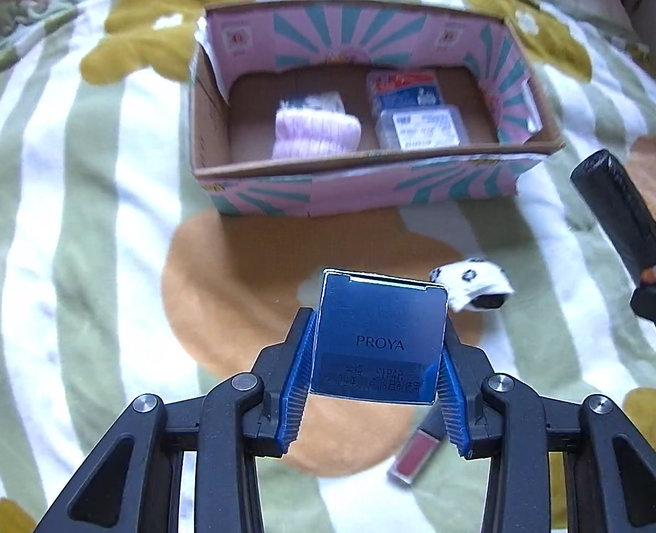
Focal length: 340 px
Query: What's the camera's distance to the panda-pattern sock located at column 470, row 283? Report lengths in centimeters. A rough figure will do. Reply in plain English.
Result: The depth of the panda-pattern sock located at column 470, row 283 is 27 centimeters.
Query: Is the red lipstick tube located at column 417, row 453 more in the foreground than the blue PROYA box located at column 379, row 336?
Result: no
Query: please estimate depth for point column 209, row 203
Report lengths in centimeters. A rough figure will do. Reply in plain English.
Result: Measured from the camera, point column 209, row 203 is 31 centimeters away.
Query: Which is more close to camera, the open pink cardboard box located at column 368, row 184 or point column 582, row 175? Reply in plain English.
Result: Weighing the open pink cardboard box located at column 368, row 184 against point column 582, row 175 for camera distance, the nearer is point column 582, row 175.
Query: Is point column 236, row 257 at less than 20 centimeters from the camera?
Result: no
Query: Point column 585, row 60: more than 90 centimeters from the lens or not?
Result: no
